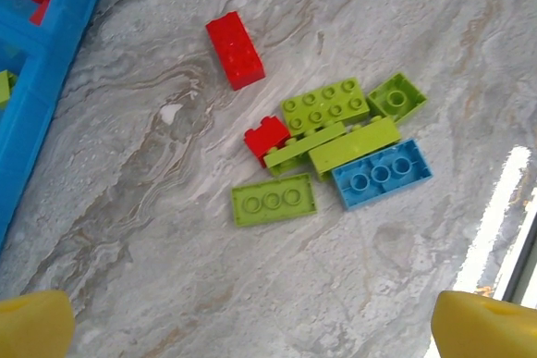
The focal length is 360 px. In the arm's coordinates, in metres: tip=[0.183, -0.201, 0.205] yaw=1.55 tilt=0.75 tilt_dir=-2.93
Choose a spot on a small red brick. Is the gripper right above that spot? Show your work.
Small red brick: at (266, 134)
Spot straight below the gripper: (304, 290)
Gap right in the image ~ -0.020 m
Gap up in the image ~ 0.115 m
Image right, in the arm's axes = (cos(yaw), sin(yaw)) = (cos(1.55), sin(1.55)) = (0.021, 1.000)
Image up, in the arm's axes = (-sin(yaw), cos(yaw)) = (-1.000, 0.021)
Move = gap right * image right + gap up * image up = -0.020 * (0.021, 1.000) + 0.115 * (-1.000, 0.021) = (-0.115, -0.018) m
Goal = tip + move = (0.183, -0.201) + (-0.115, -0.018) = (0.068, -0.219) m
Distance to move = sqrt((-0.115)**2 + (-0.018)**2) = 0.116 m
Lined up (within 0.02 m)? 0.116 >= 0.02, so no
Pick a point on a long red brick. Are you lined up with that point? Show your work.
Long red brick: at (234, 50)
Spot straight below the gripper: (304, 290)
Gap right in the image ~ -0.049 m
Gap up in the image ~ 0.199 m
Image right, in the arm's axes = (cos(yaw), sin(yaw)) = (cos(1.55), sin(1.55)) = (0.021, 1.000)
Image up, in the arm's axes = (-sin(yaw), cos(yaw)) = (-1.000, 0.021)
Move = gap right * image right + gap up * image up = -0.049 * (0.021, 1.000) + 0.199 * (-1.000, 0.021) = (-0.200, -0.045) m
Goal = tip + move = (0.183, -0.201) + (-0.200, -0.045) = (-0.017, -0.246) m
Distance to move = sqrt((-0.200)**2 + (-0.045)**2) = 0.205 m
Lined up (within 0.02 m)? 0.205 >= 0.02, so no
